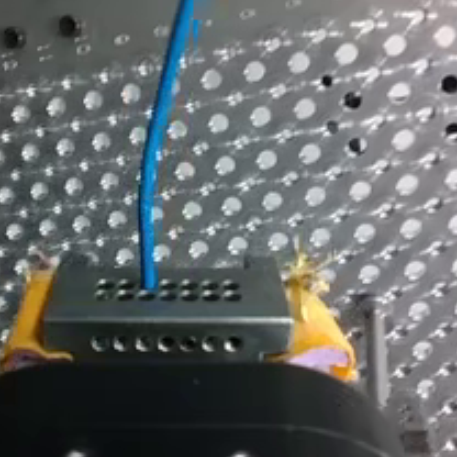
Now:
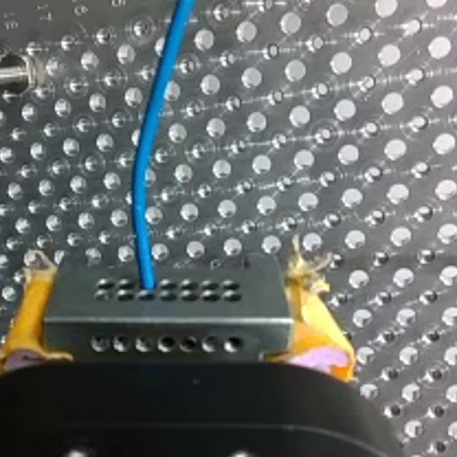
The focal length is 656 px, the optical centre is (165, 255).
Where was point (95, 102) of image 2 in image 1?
out of view
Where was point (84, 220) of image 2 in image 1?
out of view
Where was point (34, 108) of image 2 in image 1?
out of view
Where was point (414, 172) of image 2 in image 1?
[173, 234]
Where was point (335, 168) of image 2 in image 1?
[109, 230]
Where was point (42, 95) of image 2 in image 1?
out of view
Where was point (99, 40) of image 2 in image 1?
out of view
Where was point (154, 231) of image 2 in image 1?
out of view
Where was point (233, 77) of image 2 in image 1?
[18, 151]
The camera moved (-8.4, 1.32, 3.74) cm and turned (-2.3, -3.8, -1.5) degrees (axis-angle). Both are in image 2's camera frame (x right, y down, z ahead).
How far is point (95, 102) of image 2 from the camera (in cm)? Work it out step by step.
Same point in image 1: out of view, so can't triangulate
Estimated depth: about 33.4 cm
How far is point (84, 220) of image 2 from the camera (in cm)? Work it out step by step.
Same point in image 1: out of view, so can't triangulate
Estimated depth: about 35.9 cm
